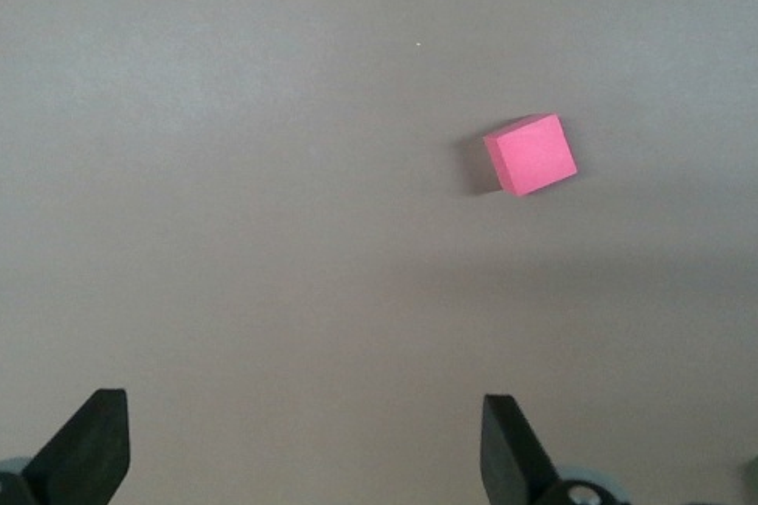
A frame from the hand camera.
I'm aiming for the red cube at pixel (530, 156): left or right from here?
Right

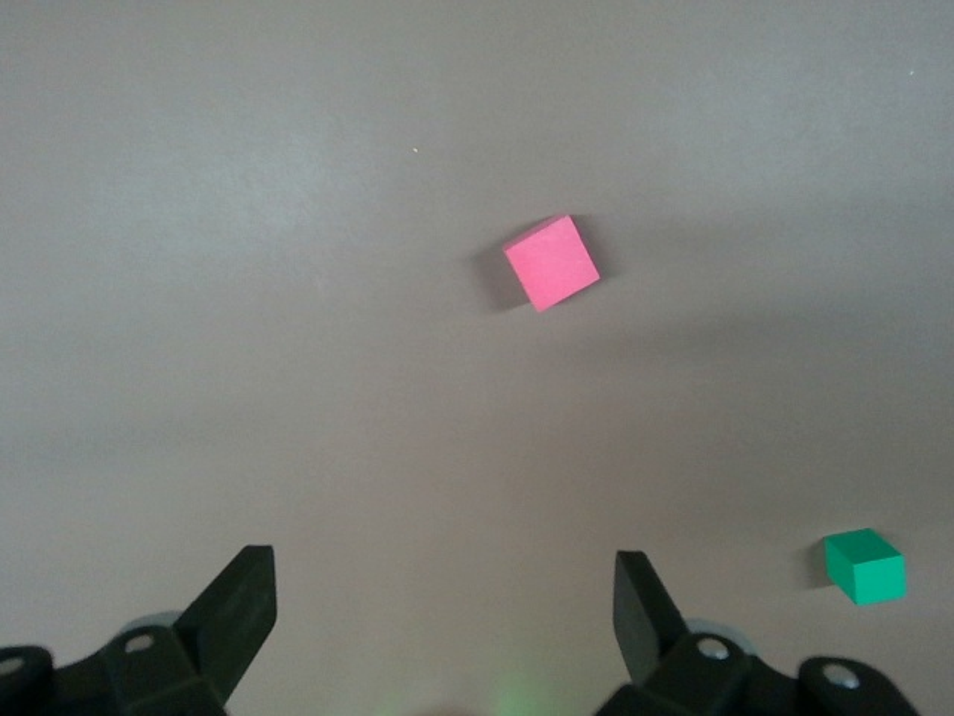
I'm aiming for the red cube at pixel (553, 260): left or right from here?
Right

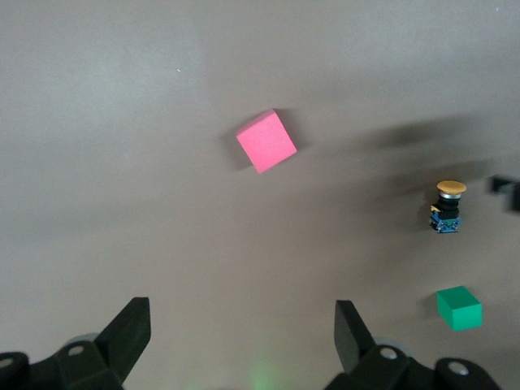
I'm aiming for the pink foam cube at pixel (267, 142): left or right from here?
Right

